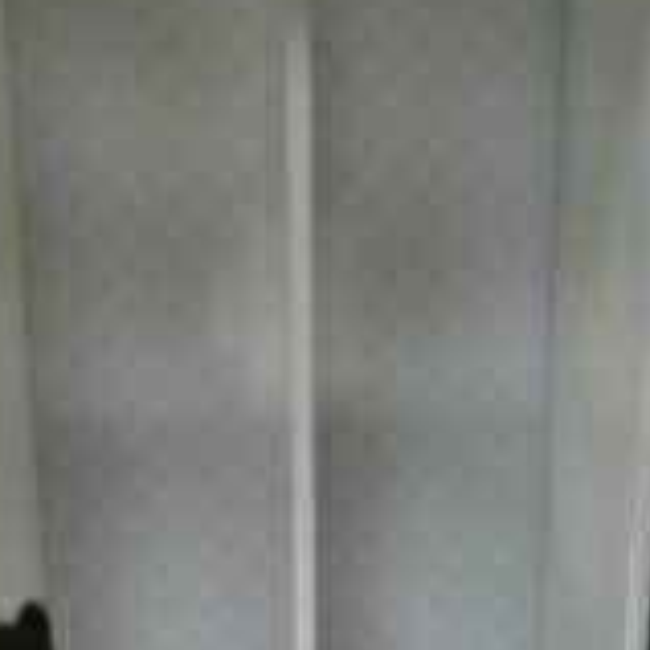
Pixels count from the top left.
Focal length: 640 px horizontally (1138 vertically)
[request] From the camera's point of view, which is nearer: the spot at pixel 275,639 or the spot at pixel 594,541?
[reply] spot at pixel 594,541
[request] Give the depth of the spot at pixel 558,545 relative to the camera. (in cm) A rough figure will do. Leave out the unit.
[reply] 15
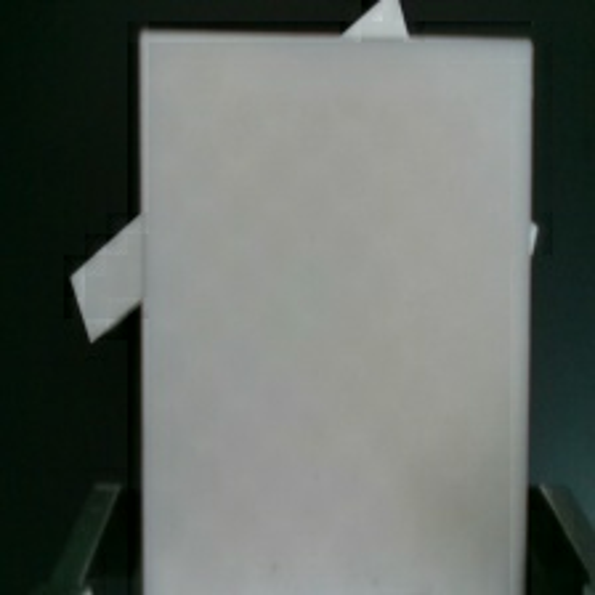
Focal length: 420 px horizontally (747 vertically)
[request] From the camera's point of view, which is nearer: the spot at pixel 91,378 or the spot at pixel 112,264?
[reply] spot at pixel 112,264
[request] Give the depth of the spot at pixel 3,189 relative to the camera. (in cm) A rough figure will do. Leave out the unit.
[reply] 23
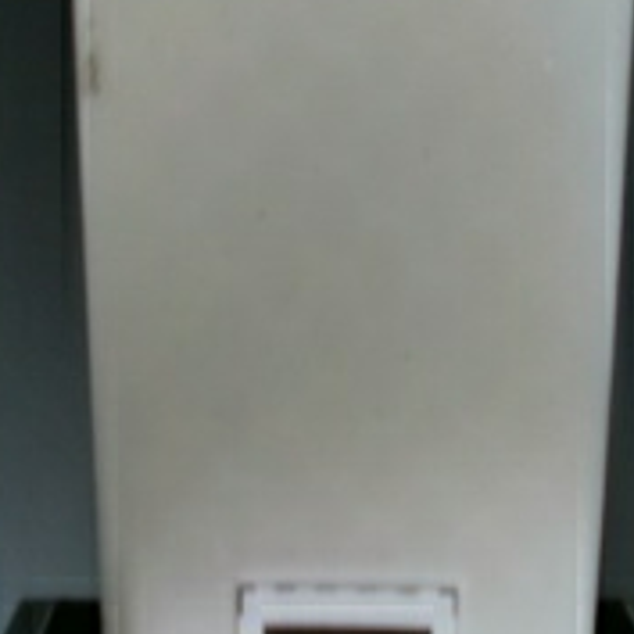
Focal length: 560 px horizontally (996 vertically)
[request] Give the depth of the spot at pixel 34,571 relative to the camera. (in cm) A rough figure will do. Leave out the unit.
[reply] 12
